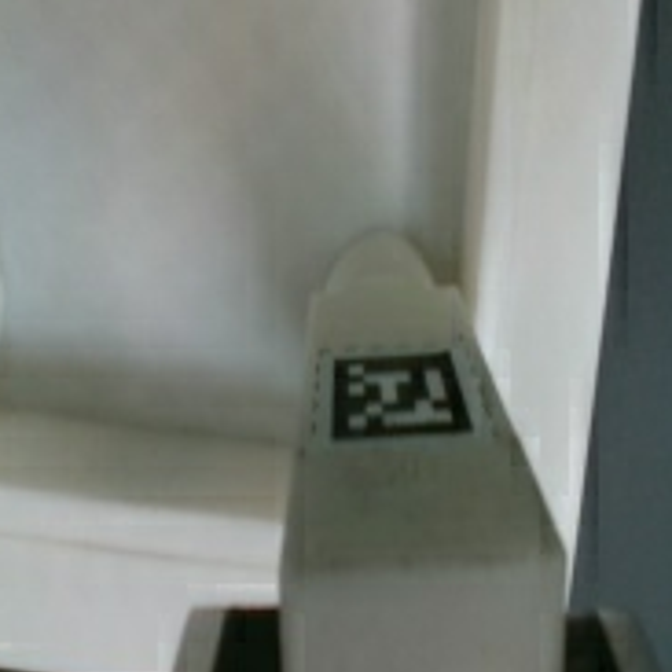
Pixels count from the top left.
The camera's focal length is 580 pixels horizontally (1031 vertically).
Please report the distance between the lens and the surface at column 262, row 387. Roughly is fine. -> 0.16 metres.
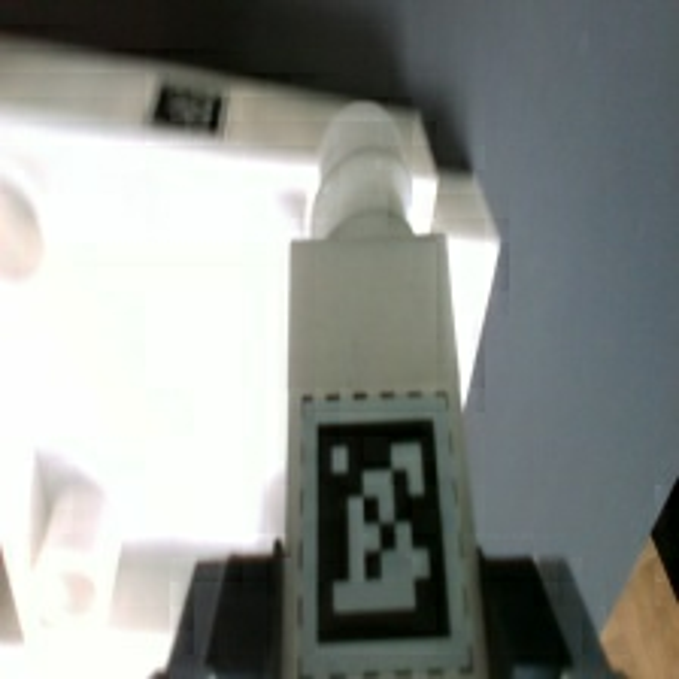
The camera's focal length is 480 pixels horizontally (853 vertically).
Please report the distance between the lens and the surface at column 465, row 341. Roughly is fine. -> 0.19 metres.
